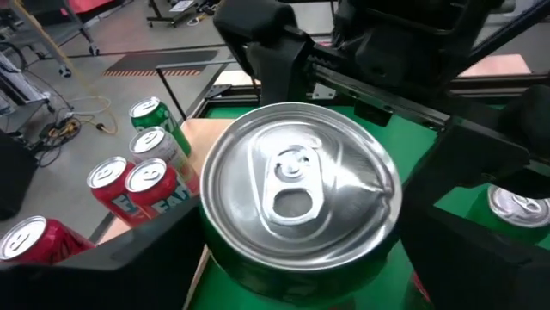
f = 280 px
Q1. Left or right: where is the red can at column 107, row 175 relative to the jaws? Use a full sentence.
A1. To reach the red can at column 107, row 175, the hand has to go left.

Q2. In the left-right direction, how far is the green Sprite can at column 149, row 112 from the fingers? No need to be exact. Use a full sentence.
A2. The side-to-side move that centers the gripper on the green Sprite can at column 149, row 112 is 9 in to the left.

Q3. How far is it, along the gripper's heading, from the fingertips to the red can at column 107, row 175? No need to be exact. Use a full sentence.
A3. Depth-wise, along the approach, the red can at column 107, row 175 lies in front of the fingers by 9 in.

